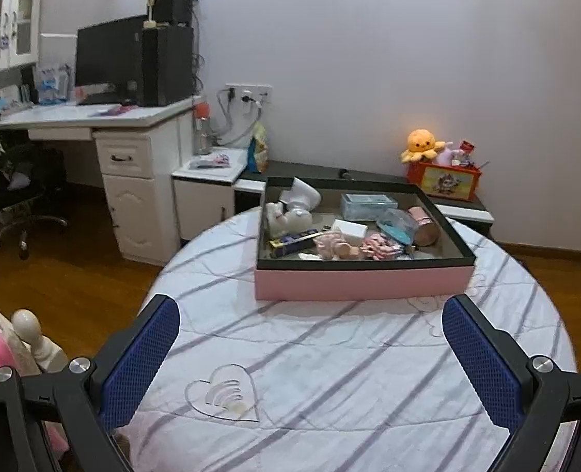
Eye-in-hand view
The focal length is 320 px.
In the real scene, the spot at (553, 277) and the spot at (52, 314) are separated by 107.0 inches, point to point.
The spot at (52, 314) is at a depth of 43.8 inches.
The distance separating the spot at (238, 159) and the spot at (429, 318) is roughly 51.7 inches.
